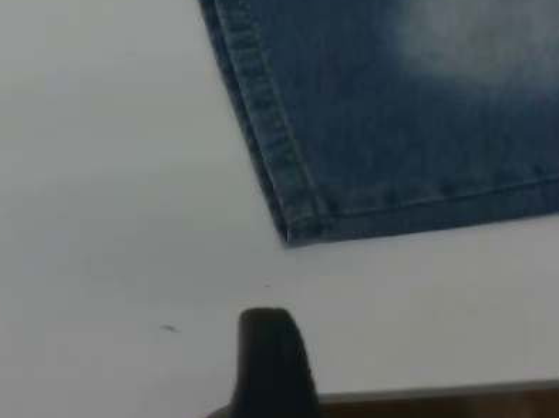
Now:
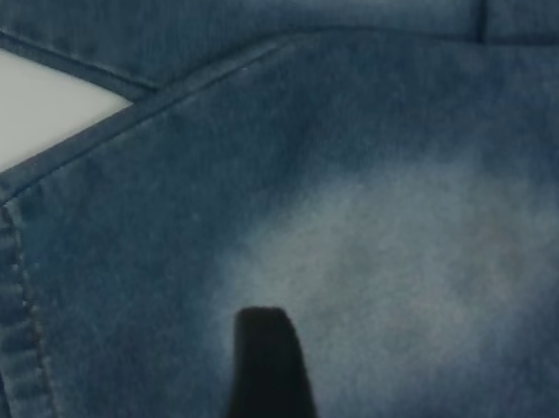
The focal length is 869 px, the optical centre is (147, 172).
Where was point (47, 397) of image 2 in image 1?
[264, 77]
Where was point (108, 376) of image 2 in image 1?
[307, 62]
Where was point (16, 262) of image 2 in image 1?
out of view
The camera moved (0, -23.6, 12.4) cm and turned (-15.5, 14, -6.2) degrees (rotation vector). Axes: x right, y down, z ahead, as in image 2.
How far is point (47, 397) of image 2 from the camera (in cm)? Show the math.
In image 1: (264, 77)
Lens distortion: small
Without the rotation = (264, 77) rotated by (15.5, -14, 6.2) degrees = (74, -172)
Shift in y = -172 − 397 = -569 px
Pixels from centre = -172 − 172 = -344 px
Depth = (focal length × move down − pixels from centre × move ahead) ÷ shift = (869 × (-23.6) − (-344) × 12.4) ÷ (-569) = (-20508.4 − (-4265.6)) ÷ (-569) = -16242.8 ÷ (-569) = 28.5 cm
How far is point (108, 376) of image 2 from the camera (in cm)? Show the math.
In image 1: (307, 62)
Lens distortion: small
Without the rotation = (307, 62) rotated by (15.5, -14, 6.2) degrees = (121, -180)
Shift in y = -180 − 376 = -556 px
Pixels from centre = -180 − 172 = -352 px
Depth = (focal length × move down − pixels from centre × move ahead) ÷ shift = (869 × (-23.6) − (-352) × 12.4) ÷ (-556) = (-20508.4 − (-4364.8)) ÷ (-556) = -16143.6 ÷ (-556) = 29.0 cm
